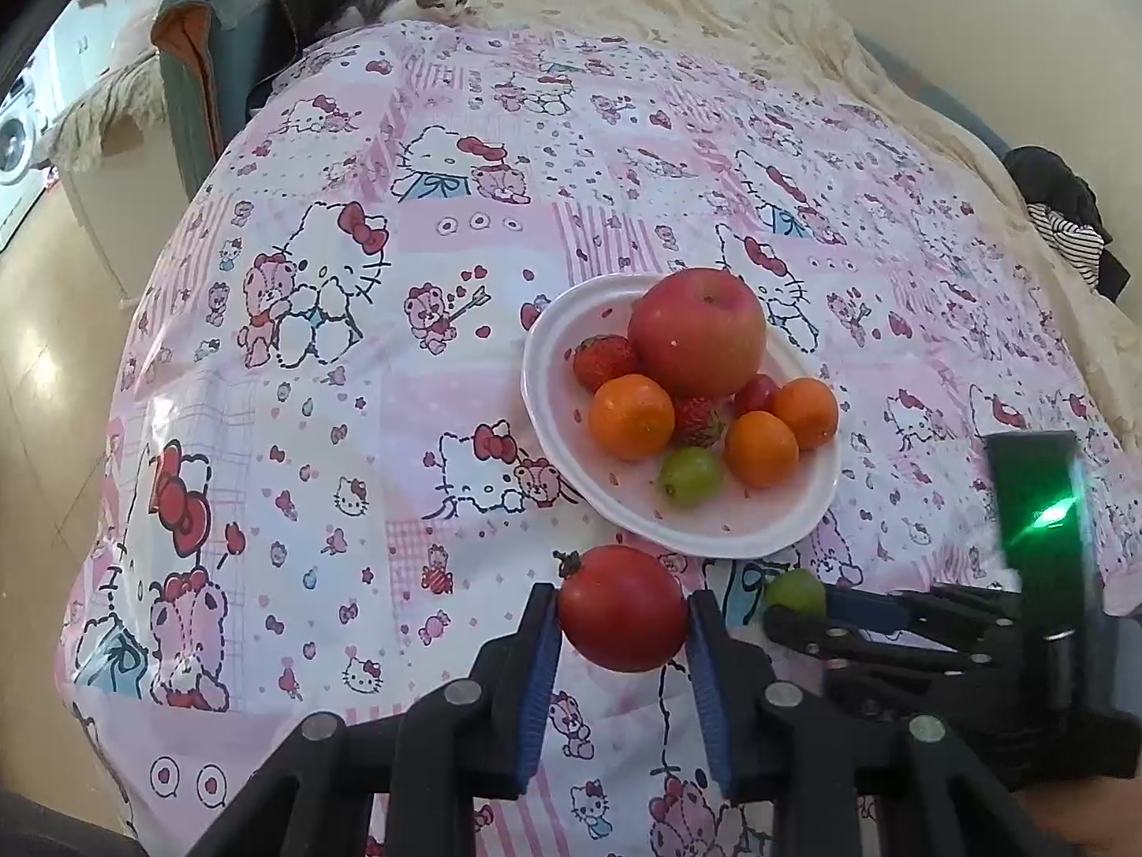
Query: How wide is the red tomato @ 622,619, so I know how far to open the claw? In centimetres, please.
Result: About 3.1 centimetres, judging by the image.
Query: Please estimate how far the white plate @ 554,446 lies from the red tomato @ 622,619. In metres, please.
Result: I get 0.134 metres.
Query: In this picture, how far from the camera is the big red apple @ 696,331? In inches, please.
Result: Depth: 9.7 inches.
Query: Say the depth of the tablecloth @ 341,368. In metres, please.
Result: 0.218 metres from the camera.
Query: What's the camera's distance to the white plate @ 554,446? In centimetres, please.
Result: The camera is 22.9 centimetres from the white plate @ 554,446.
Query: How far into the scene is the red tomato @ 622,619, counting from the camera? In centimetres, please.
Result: 10.8 centimetres or so.
